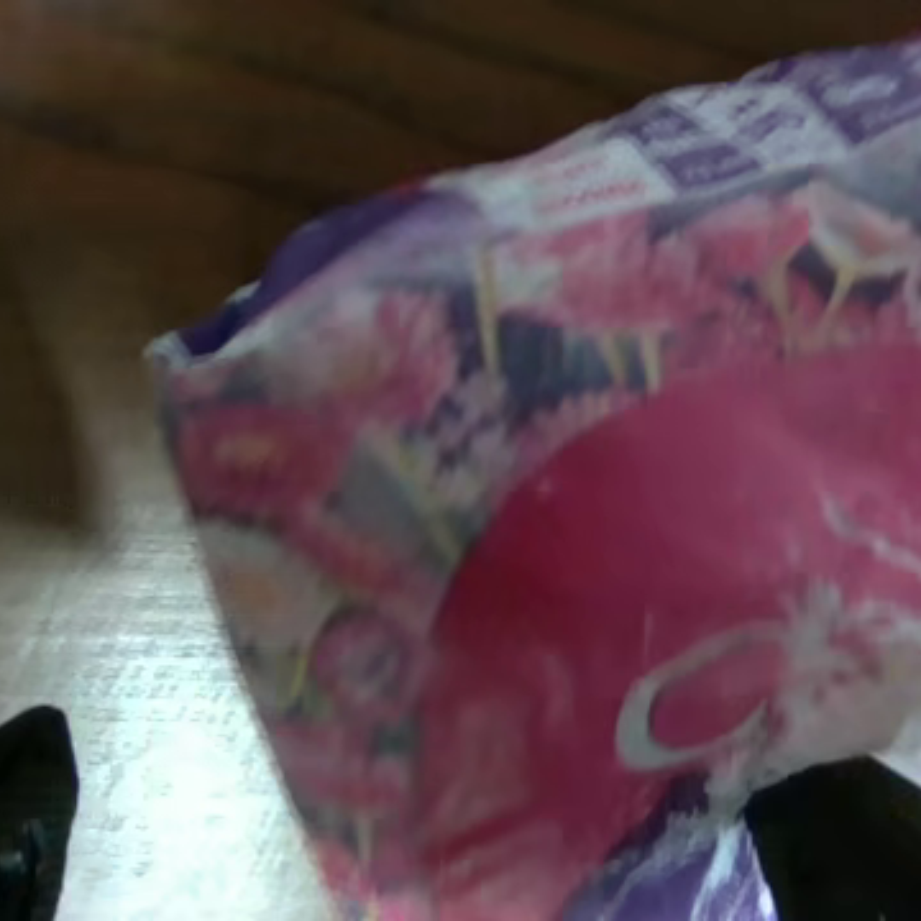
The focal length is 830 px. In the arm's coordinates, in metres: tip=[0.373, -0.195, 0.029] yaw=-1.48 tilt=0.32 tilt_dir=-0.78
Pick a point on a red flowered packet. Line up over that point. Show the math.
Red flowered packet: pixel (692, 420)
Where the gripper would land: (398, 755)
Gap right in the image ≈ 0.019 m
Gap up in the image ≈ 0.042 m
Image right, in the arm's axes = (cos(yaw), sin(yaw)) = (cos(-1.48), sin(-1.48)) = (0.091, -0.996)
Image up, in the arm's axes = (-sin(yaw), cos(yaw)) = (0.996, 0.091)
Move = gap right * image right + gap up * image up = 0.019 * (0.091, -0.996) + 0.042 * (0.996, 0.091) = (0.044, -0.015) m
Target = tip + move = (0.373, -0.195) + (0.044, -0.015) = (0.417, -0.210) m
Distance to move = sqrt(0.044^2 + (-0.015)^2) = 0.046 m
Lined up before the move (within 0.02 m)? 0.046 >= 0.02, so no
